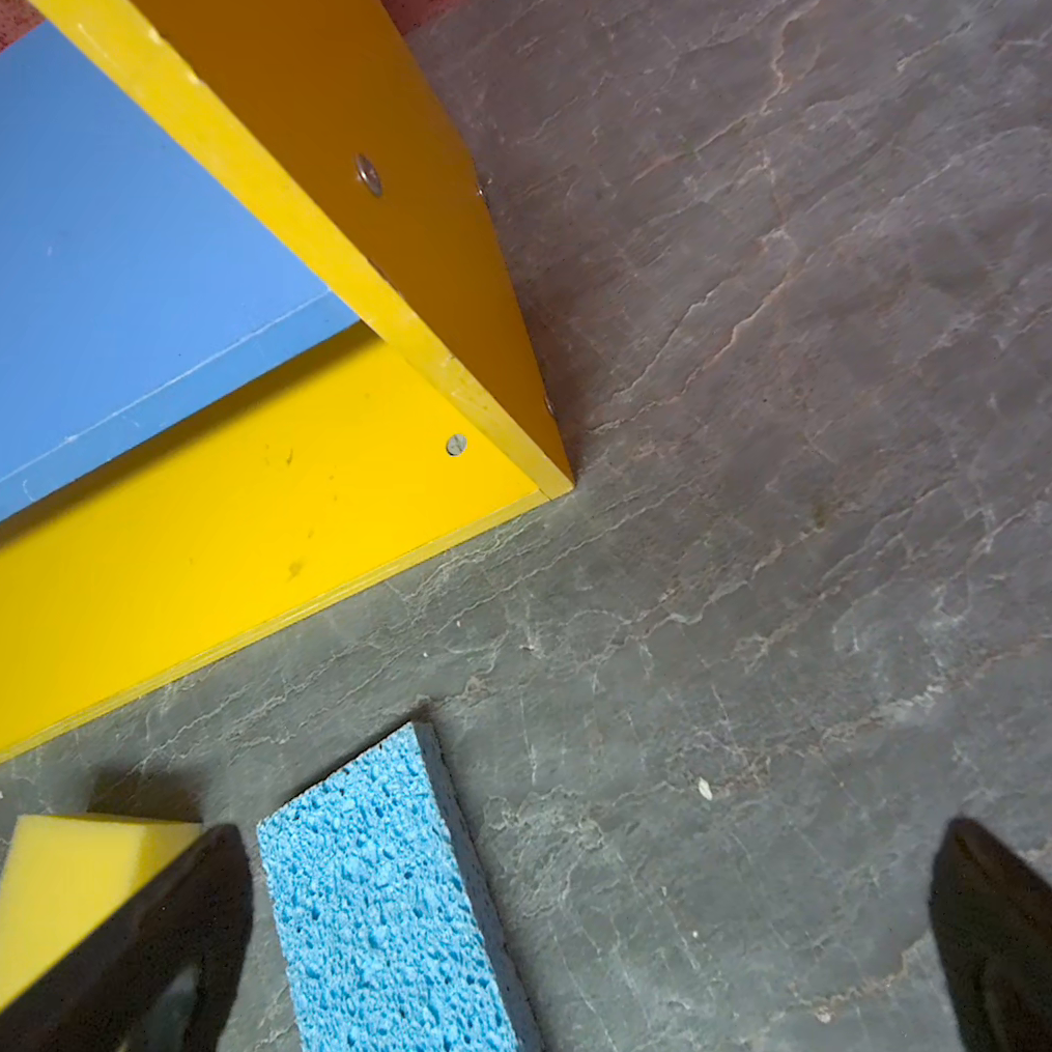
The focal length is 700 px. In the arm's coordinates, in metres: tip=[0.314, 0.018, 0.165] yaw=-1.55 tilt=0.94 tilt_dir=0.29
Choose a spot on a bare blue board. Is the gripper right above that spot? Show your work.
Bare blue board: pixel (22, 287)
Where the gripper would land: (748, 842)
Offset right in the picture: about -0.182 m
Offset up in the picture: about 0.143 m
Picture right, in the arm's axes = (cos(yaw), sin(yaw)) = (cos(-1.55), sin(-1.55)) = (0.021, -1.000)
Picture up, in the arm's axes = (-sin(yaw), cos(yaw)) = (1.000, 0.021)
Move = offset right * picture right + offset up * picture up = -0.182 * (0.021, -1.000) + 0.143 * (1.000, 0.021) = (0.139, 0.185) m
Target = tip + move = (0.314, 0.018) + (0.139, 0.185) = (0.453, 0.203) m
Length of the move = sqrt(0.139^2 + 0.185^2) = 0.231 m
Lined up (within 0.02 m)? 0.231 >= 0.02, so no
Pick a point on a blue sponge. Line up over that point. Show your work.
Blue sponge: pixel (416, 1021)
Where the gripper would land: (748, 842)
Offset right in the picture: about -0.112 m
Offset up in the picture: about -0.052 m
Picture right, in the arm's axes = (cos(yaw), sin(yaw)) = (cos(-1.55), sin(-1.55)) = (0.021, -1.000)
Picture up, in the arm's axes = (-sin(yaw), cos(yaw)) = (1.000, 0.021)
Move = offset right * picture right + offset up * picture up = -0.112 * (0.021, -1.000) + (-0.052) * (1.000, 0.021) = (-0.054, 0.111) m
Target = tip + move = (0.314, 0.018) + (-0.054, 0.111) = (0.260, 0.129) m
Length of the move = sqrt((-0.054)^2 + 0.111^2) = 0.123 m
Lined up to begin with (within 0.02 m)? 0.123 >= 0.02, so no
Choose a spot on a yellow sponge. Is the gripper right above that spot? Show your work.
Yellow sponge: pixel (84, 861)
Where the gripper would land: (748, 842)
Offset right in the picture: about -0.254 m
Offset up in the picture: about -0.010 m
Picture right, in the arm's axes = (cos(yaw), sin(yaw)) = (cos(-1.55), sin(-1.55)) = (0.021, -1.000)
Picture up, in the arm's axes = (-sin(yaw), cos(yaw)) = (1.000, 0.021)
Move = offset right * picture right + offset up * picture up = -0.254 * (0.021, -1.000) + (-0.010) * (1.000, 0.021) = (-0.015, 0.254) m
Target = tip + move = (0.314, 0.018) + (-0.015, 0.254) = (0.299, 0.272) m
Length of the move = sqrt((-0.015)^2 + 0.254^2) = 0.254 m
Lined up (within 0.02 m)? 0.254 >= 0.02, so no
